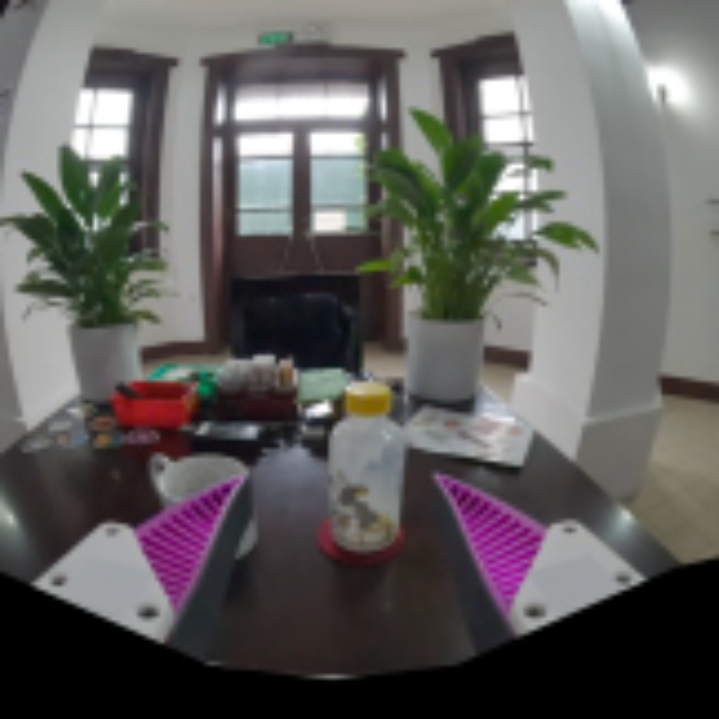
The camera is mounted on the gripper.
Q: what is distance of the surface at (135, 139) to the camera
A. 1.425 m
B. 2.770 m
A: B
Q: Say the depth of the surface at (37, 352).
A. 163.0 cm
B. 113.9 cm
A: B
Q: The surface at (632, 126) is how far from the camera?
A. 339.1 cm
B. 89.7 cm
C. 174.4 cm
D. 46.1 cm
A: B
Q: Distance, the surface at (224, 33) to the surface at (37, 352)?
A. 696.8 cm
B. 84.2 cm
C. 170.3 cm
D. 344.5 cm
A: D
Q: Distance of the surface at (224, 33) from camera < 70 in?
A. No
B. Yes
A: A
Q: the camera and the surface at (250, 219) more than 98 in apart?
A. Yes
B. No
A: A
